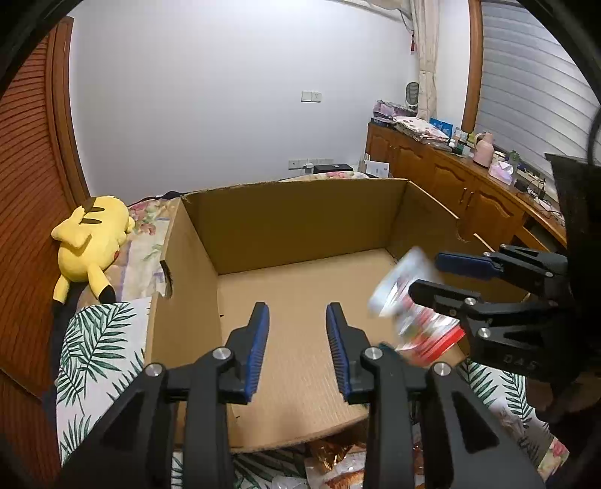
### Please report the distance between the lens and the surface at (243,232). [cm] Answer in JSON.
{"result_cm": 27.1}

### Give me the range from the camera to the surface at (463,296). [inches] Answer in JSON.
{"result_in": 4.8}

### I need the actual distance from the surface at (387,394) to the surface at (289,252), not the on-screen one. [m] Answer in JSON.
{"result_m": 0.261}

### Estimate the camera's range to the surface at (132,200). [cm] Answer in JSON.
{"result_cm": 154.1}

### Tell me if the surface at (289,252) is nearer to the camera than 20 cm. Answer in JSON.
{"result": false}

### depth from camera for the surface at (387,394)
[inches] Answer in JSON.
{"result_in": 2.2}

